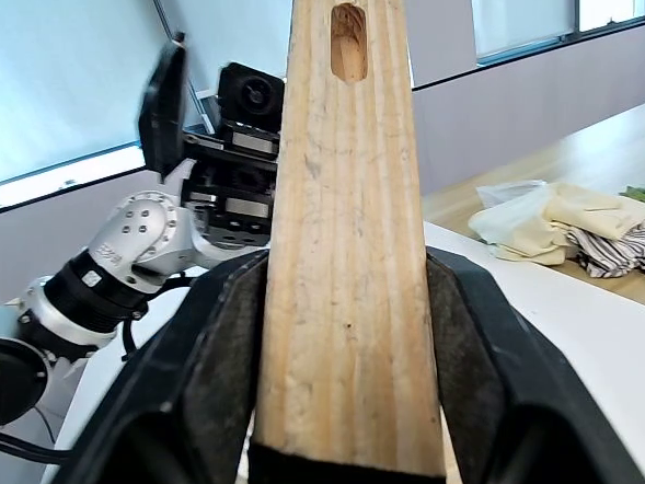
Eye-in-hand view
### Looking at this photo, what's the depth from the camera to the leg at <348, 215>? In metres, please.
The leg at <348, 215> is at a depth of 0.085 metres.

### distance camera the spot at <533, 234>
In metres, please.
The camera is separated from the spot at <533, 234> by 0.496 metres.

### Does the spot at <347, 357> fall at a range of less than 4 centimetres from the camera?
No.

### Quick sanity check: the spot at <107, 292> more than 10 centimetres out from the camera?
Yes.

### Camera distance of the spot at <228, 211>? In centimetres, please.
The distance from the camera to the spot at <228, 211> is 20.7 centimetres.

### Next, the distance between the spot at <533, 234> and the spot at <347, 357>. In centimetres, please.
A straight line from the spot at <533, 234> to the spot at <347, 357> would be 53.2 centimetres long.

